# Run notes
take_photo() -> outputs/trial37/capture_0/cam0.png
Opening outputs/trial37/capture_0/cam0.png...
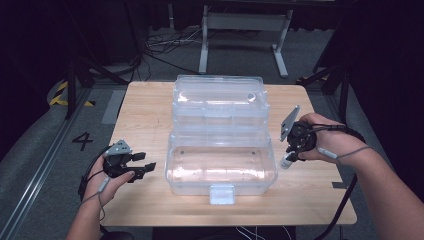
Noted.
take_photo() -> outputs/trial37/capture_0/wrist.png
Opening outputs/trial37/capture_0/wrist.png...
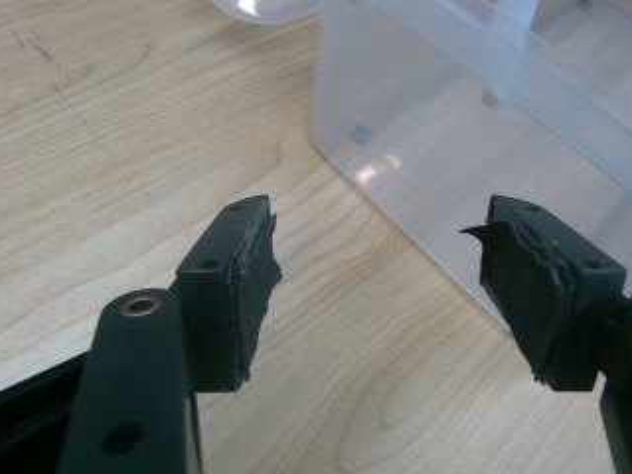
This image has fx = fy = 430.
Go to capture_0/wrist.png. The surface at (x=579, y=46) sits 296 mm from the camera.
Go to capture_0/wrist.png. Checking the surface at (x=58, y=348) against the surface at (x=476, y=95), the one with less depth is the surface at (x=476, y=95).
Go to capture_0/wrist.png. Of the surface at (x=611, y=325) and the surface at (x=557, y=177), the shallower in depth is the surface at (x=611, y=325).
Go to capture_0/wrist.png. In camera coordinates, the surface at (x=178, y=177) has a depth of 201 mm.
